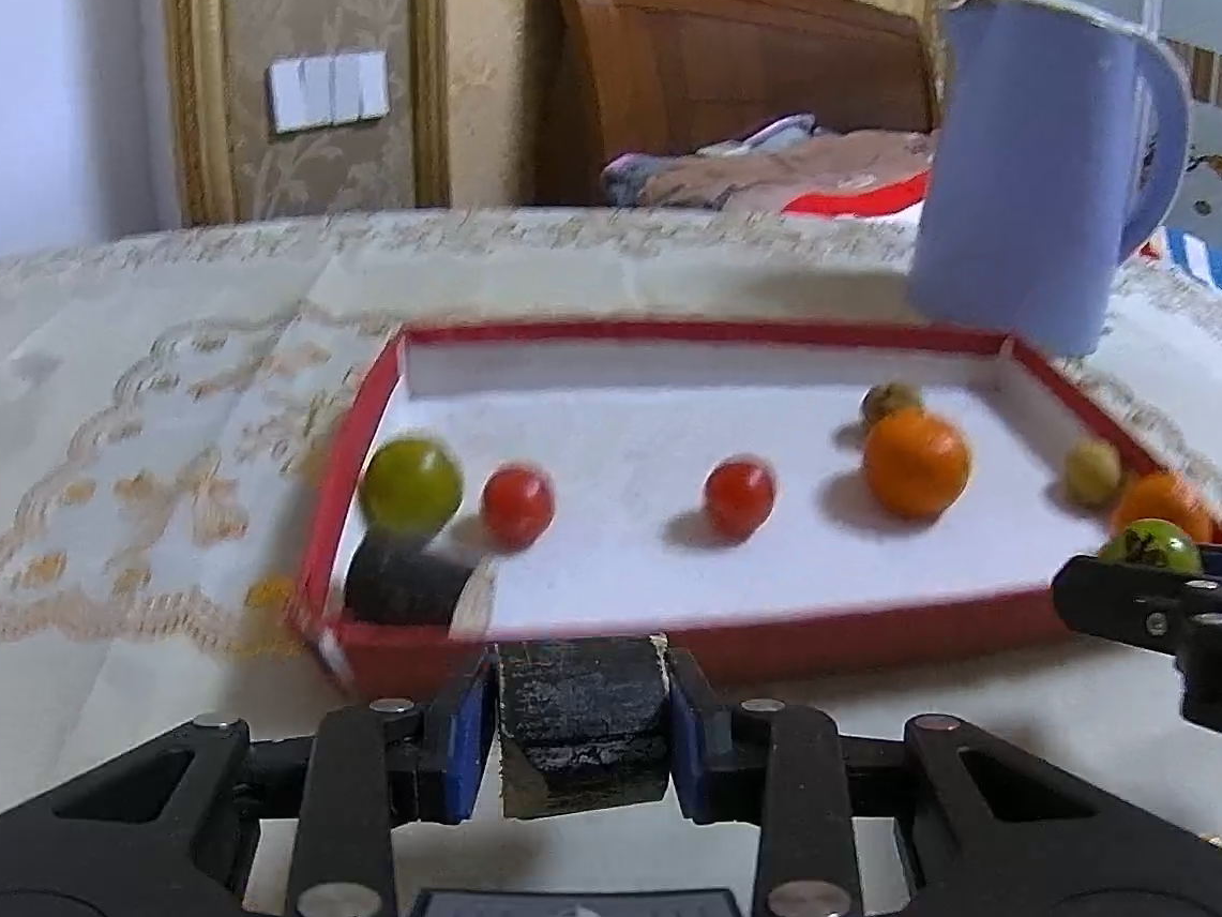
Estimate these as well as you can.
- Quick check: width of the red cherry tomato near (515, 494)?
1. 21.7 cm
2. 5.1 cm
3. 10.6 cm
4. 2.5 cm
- 4. 2.5 cm
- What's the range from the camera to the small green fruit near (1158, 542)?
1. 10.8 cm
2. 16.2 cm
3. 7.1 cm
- 2. 16.2 cm
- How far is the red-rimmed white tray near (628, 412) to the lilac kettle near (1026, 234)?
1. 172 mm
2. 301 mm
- 2. 301 mm
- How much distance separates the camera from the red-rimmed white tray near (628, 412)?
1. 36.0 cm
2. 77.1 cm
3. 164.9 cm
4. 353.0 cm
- 1. 36.0 cm
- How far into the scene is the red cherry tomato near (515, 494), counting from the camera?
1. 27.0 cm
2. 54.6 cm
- 1. 27.0 cm
